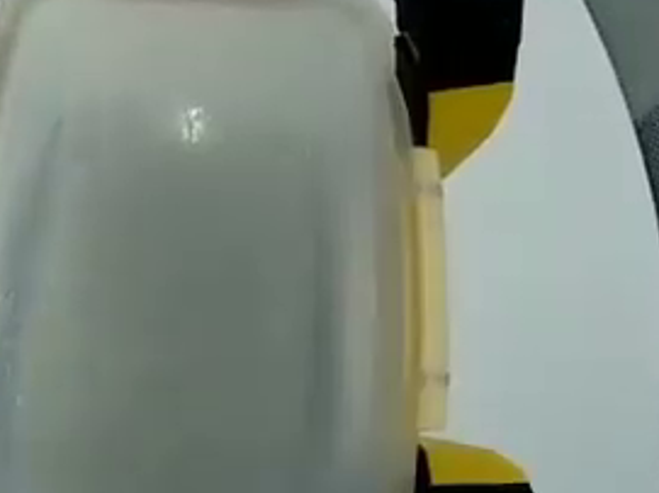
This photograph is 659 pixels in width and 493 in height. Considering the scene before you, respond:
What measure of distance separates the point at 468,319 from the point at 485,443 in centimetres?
4.7

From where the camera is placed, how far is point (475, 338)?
188mm

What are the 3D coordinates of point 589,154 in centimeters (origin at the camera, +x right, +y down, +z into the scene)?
(13.5, -4.1, 23.5)

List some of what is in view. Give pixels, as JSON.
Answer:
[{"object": "clear plastic food container", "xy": [161, 326]}]

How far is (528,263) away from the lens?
0.670 ft

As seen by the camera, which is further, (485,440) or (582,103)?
(582,103)

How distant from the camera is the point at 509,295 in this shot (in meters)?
0.197

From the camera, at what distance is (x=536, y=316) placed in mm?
198

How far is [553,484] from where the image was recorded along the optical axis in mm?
182

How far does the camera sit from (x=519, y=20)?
0.095 metres

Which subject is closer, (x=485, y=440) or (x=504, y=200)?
(x=485, y=440)

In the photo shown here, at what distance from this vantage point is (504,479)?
0.097 m

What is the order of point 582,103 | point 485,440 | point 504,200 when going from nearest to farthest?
point 485,440
point 504,200
point 582,103

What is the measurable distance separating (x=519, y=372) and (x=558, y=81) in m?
0.148

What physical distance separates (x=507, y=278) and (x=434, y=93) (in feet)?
0.369

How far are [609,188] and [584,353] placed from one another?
0.083 m

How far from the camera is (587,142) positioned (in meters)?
0.237

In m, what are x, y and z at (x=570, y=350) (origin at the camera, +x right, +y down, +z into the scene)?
(0.105, 0.044, 0.200)
